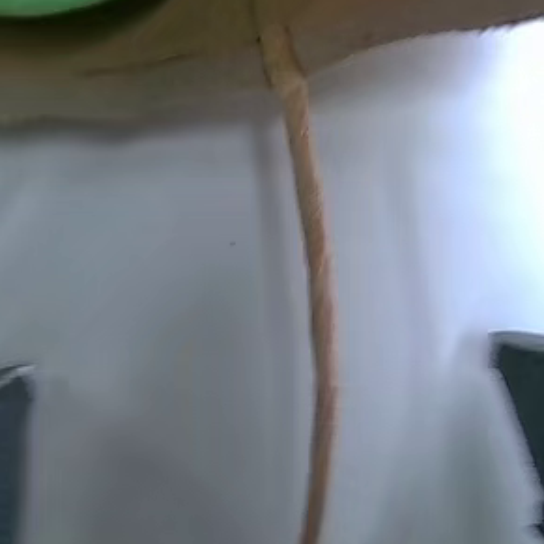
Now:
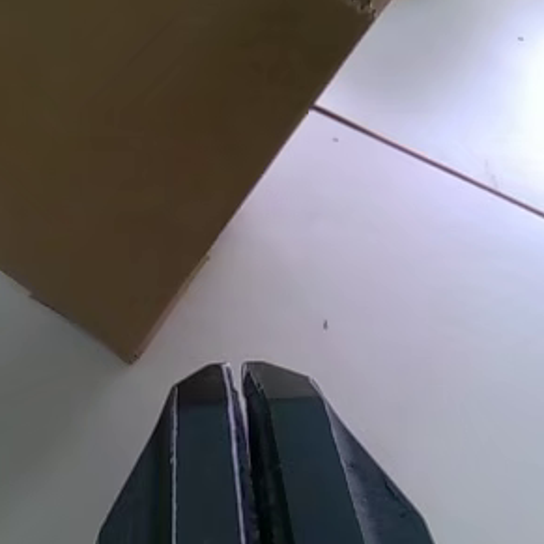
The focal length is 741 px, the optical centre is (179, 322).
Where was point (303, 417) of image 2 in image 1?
on the gripper
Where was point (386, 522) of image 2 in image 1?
on the gripper
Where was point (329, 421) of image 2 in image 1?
on the gripper
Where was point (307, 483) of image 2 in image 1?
on the gripper
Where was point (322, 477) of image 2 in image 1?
on the gripper
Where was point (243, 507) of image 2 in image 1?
on the gripper
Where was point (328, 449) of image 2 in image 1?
on the gripper
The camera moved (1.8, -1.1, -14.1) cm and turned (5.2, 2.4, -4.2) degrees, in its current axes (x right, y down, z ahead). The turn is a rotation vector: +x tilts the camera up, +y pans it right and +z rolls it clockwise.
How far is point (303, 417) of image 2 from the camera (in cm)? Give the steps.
In image 1: it moves with the camera, so can't triangulate
Depth by eye ≈ 7.5 cm
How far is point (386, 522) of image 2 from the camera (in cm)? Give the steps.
In image 1: it moves with the camera, so can't triangulate
Depth by eye ≈ 6.6 cm
